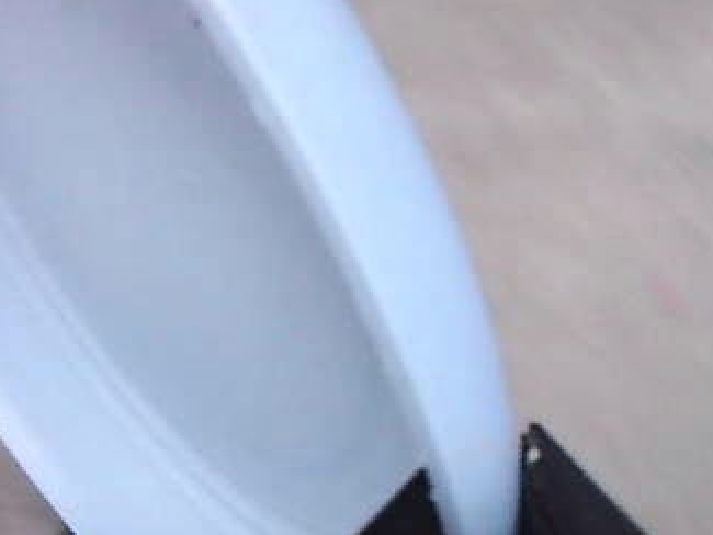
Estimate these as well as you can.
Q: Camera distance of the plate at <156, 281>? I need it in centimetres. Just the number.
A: 18.0
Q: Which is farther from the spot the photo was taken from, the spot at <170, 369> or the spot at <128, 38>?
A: spot at <170, 369>
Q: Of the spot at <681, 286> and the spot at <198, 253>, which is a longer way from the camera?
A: spot at <681, 286>
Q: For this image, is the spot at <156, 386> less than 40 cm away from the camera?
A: Yes.
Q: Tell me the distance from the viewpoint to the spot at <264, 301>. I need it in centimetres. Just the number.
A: 15.9
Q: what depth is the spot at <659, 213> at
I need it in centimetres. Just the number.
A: 45.6
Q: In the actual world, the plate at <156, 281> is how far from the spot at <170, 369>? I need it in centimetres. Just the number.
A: 2.2
